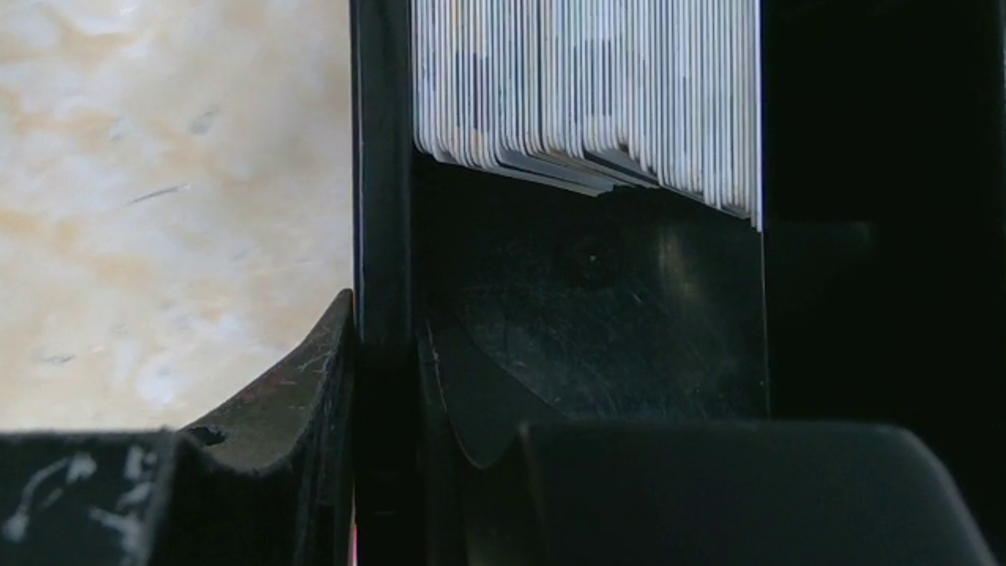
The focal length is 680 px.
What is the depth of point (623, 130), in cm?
10.9
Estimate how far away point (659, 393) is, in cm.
18.1
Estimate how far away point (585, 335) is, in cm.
18.4
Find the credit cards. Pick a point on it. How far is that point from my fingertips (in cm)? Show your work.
Where the fingertips would meet: pixel (393, 303), depth: about 14.9 cm
Credit cards: pixel (587, 32), depth: about 10.8 cm
Forward = object depth - fingertip depth = 10.8 - 14.9 = -4.1 cm
Right of the fingertips: about 3.2 cm
Down from the fingertips: about -4.9 cm
Total distance = sqrt(forward^2 + right^2 + down^2) = sqrt((-4.1)^2 + 3.2^2 + (-4.9)^2) = 7.1 cm
